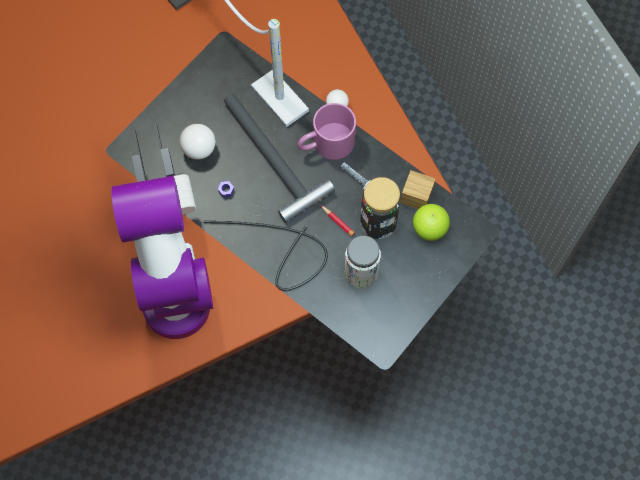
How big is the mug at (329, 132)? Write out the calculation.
Real span ≈ 10.3 cm
Endpoints: (322, 155), (339, 103)
Span in the image = √((339 - 322)² + (155 - 103)²) = 55 px
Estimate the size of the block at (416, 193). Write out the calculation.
Real span ≈ 6.1 cm
Endpoints: (412, 206), (423, 174)
Span in the image = √((423 - 412)² + (206 - 174)²) = 34 px
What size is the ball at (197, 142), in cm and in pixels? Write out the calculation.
Real span ≈ 6.4 cm
Endpoints: (179, 142), (214, 142)
Span in the image = 214 - 179 = 35 px
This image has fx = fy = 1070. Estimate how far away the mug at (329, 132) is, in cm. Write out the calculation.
Depth = focal length × real span / span in the image = 1070 × 10.3 / 55 = 200.4 cm
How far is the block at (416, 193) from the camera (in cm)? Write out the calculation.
Depth = focal length × real span / span in the image = 1070 × 6.1 / 34 = 192.0 cm
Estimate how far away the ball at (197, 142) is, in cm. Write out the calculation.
Depth = focal length × real span / span in the image = 1070 × 6.4 / 35 = 195.7 cm
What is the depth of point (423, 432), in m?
2.480
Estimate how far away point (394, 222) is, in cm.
192.6
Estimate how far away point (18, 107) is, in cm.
207.6
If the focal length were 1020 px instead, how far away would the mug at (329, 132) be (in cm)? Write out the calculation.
Depth = focal length × real span / span in the image = 1020 × 10.3 / 55 = 191.0 cm
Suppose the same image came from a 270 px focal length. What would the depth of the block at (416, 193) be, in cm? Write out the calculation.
Depth = focal length × real span / span in the image = 270 × 6.1 / 34 = 48.4 cm
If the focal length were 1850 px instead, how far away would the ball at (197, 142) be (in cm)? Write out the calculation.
Depth = focal length × real span / span in the image = 1850 × 6.4 / 35 = 338.3 cm
